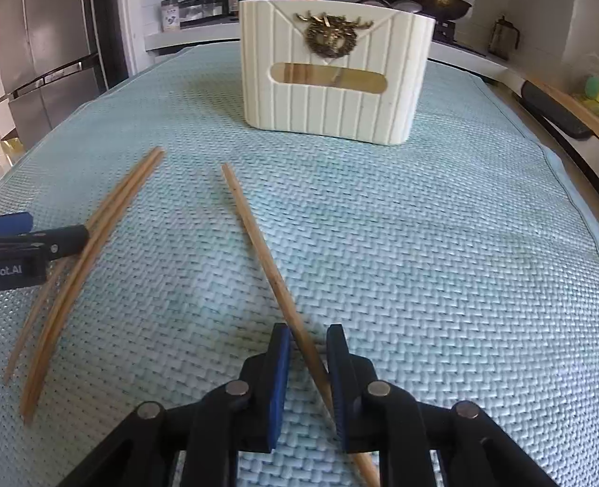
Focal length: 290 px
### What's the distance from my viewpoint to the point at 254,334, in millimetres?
128

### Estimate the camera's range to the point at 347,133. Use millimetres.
245

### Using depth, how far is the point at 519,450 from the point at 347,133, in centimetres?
25

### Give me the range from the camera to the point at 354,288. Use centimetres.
15

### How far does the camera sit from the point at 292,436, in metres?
0.10

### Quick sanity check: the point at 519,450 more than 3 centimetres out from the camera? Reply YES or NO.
YES

